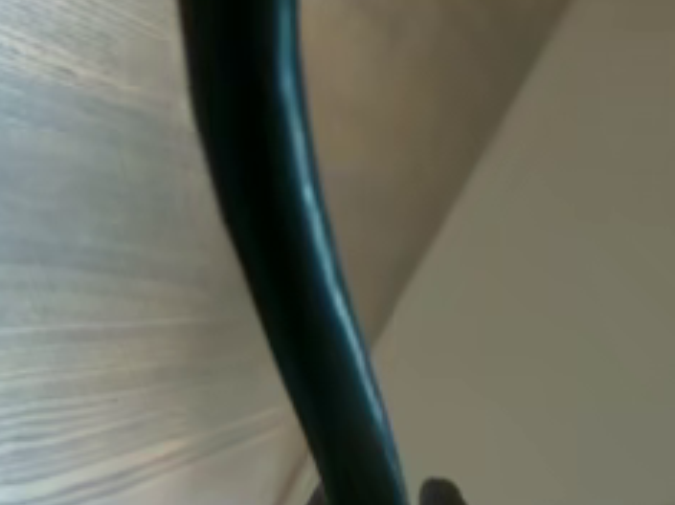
Input: camera-to-point at (561,32) minus camera-to-point at (179,494) in inches?
Output: Around 7.5 inches.
Input: how far between the point at (547,319) and the point at (179,494)
Answer in inches.
Output: Around 15.7 inches.
Input: I'm wondering how far the point at (607,380) is from the point at (122,15). Answer in inches.
Output: Around 26.5 inches.
Input: What's the z-distance of the point at (607,380) from the camera in inches?
Output: Around 35.8 inches.
Input: What depth does the camera see the point at (122,15) at in inches?
Output: Around 14.9 inches.
Input: Could you estimate how much farther the point at (547,319) is from the camera than the point at (191,437) in inches?
Output: Around 9.3 inches.
Input: What is the depth value of the point at (432,288) in inches?
Output: Around 38.3 inches.
